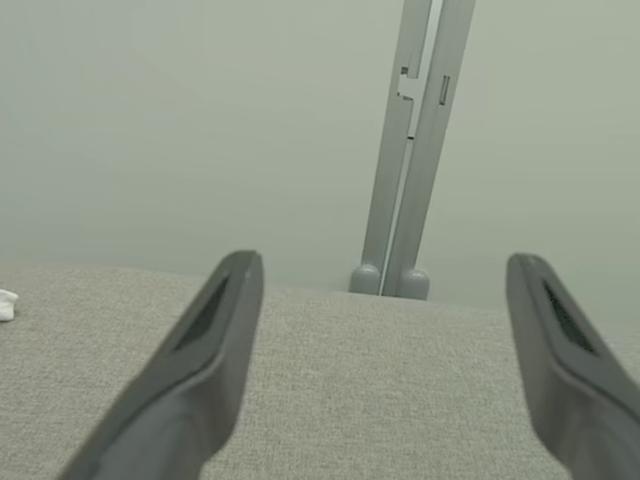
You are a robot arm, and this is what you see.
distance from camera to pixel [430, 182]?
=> 30.8 in
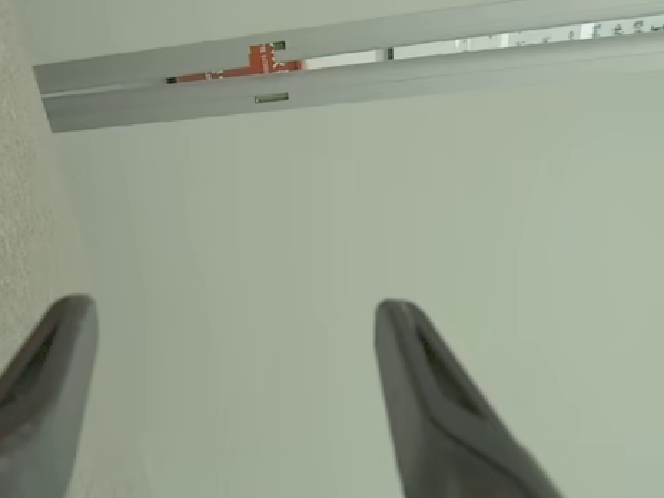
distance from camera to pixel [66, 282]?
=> 15.1 in
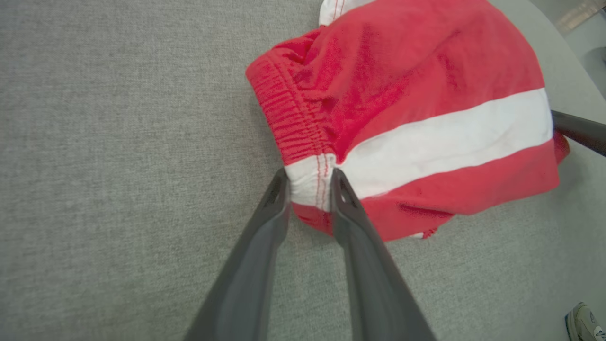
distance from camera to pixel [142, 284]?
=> 4.0 in
